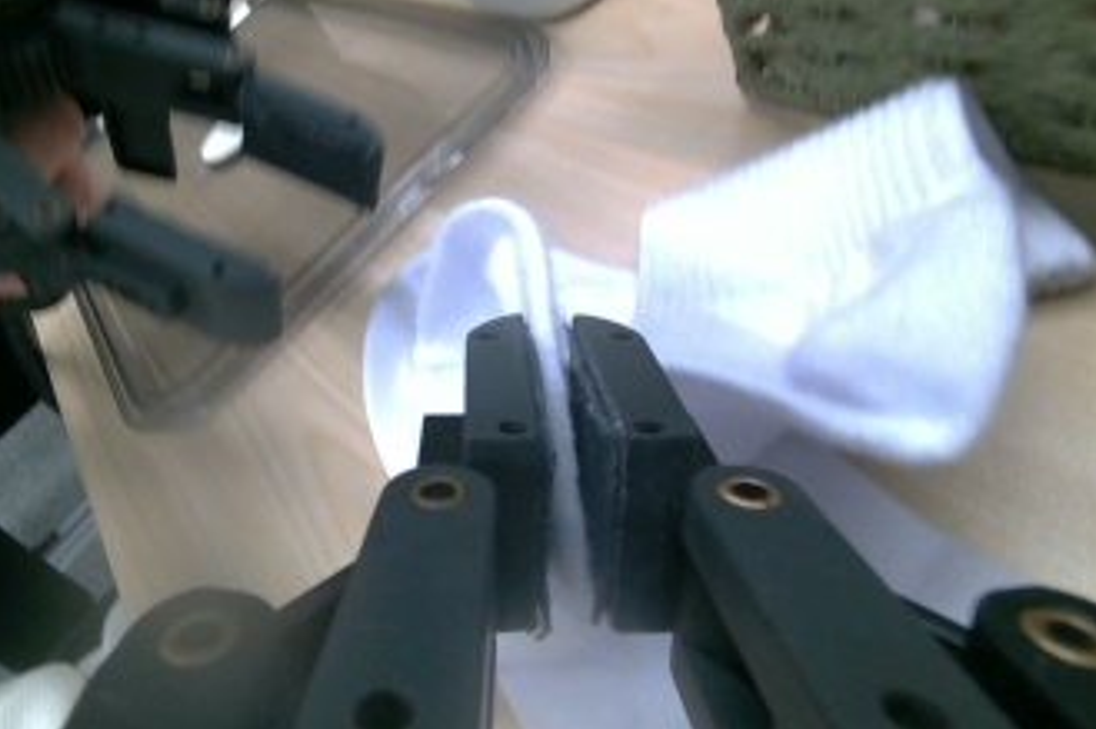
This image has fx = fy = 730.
Operator: Would a 10 cm slot accommodate the white sock widthwise? Reply YES or NO.
Robot: YES
Operator: Which one is more in the foreground, the white sock or the green wicker basket?
Robot: The white sock
